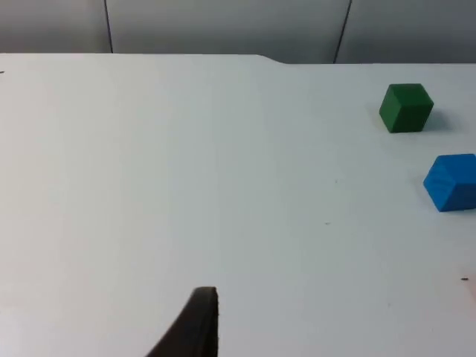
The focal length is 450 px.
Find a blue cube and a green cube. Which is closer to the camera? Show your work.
Blue cube: pixel (453, 182), depth ≈ 53.9 cm
Green cube: pixel (407, 108), depth ≈ 63.6 cm
Comparison: 53.9 < 63.6
Closer: blue cube
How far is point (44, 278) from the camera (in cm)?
47.1
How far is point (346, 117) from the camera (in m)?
0.69
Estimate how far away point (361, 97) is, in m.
0.72
